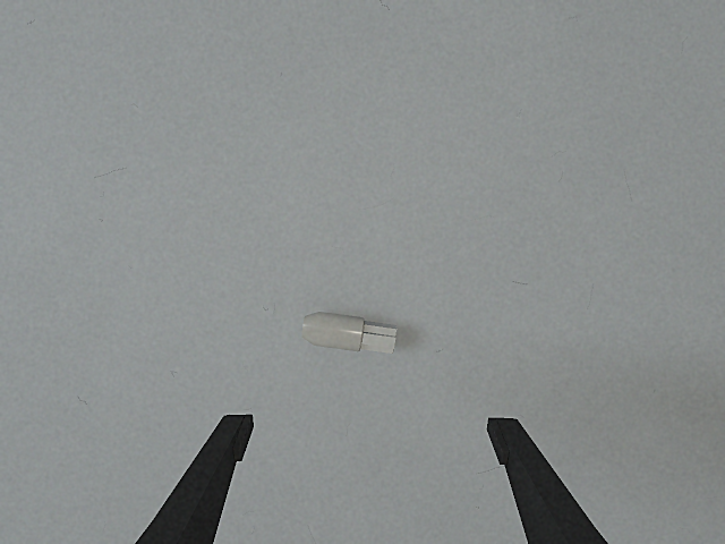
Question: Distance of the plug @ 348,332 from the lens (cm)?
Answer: Approx. 19.0 cm

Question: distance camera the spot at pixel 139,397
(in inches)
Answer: Approx. 8.2 in

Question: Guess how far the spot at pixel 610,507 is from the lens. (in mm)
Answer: Approx. 218 mm

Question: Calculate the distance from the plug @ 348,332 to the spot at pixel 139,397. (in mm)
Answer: Approx. 108 mm

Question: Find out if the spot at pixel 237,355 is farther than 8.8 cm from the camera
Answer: Yes

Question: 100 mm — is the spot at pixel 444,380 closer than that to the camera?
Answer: No

